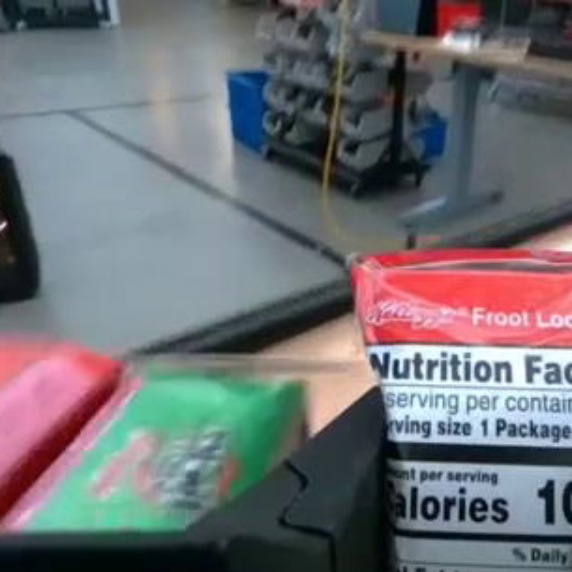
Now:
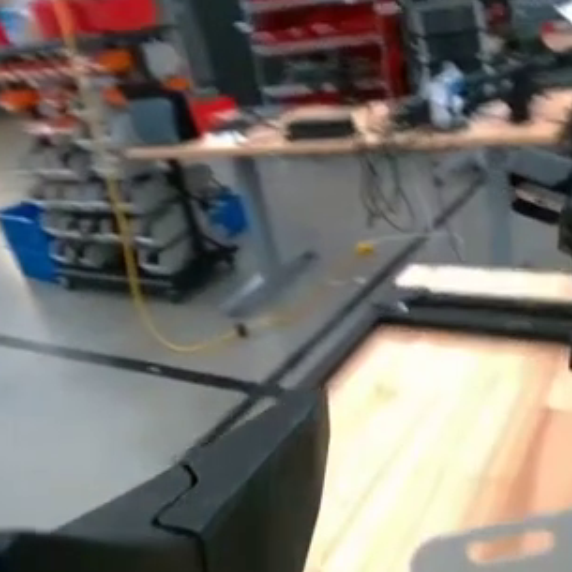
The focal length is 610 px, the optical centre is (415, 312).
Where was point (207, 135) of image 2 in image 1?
[445, 35]
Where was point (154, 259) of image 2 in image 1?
[352, 150]
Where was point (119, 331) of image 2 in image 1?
[298, 207]
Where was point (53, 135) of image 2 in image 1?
[301, 8]
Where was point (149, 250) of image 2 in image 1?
[349, 140]
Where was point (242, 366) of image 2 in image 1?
hidden
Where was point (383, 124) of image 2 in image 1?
out of view
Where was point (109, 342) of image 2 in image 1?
[287, 214]
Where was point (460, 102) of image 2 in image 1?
out of view
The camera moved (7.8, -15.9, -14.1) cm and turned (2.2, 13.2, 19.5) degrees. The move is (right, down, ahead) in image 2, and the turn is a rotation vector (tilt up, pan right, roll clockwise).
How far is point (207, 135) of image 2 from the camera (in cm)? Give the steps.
Same point in image 1: (445, 35)
Lens distortion: small
With the camera's turn undone = (445, 35) rotated by (-2.2, -13.2, -19.5) degrees = (214, 84)
Disparity in y = 84 − 135 = -51 px
Pixels from centre = 84 − 312 = -228 px
Depth = (focal length × move down − pixels from centre × move ahead) / disparity = (610 × (-15.9) − (-228) × (-14.1)) / (-51) = (-9699 − 3214.8) / (-51) = -12913.8 / (-51) = 253.2 cm
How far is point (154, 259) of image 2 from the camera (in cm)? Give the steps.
Same point in image 1: (352, 150)
Lens distortion: small
With the camera's turn undone = (352, 150) rotated by (-2.2, -13.2, -19.5) degrees = (157, 222)
Disparity in y = 222 − 259 = -37 px
Pixels from centre = 222 − 312 = -90 px
Depth = (focal length × move down − pixels from centre × move ahead) / disparity = (610 × (-15.9) − (-90) × (-14.1)) / (-37) = (-9699 − 1269) / (-37) = -10968 / (-37) = 296.4 cm
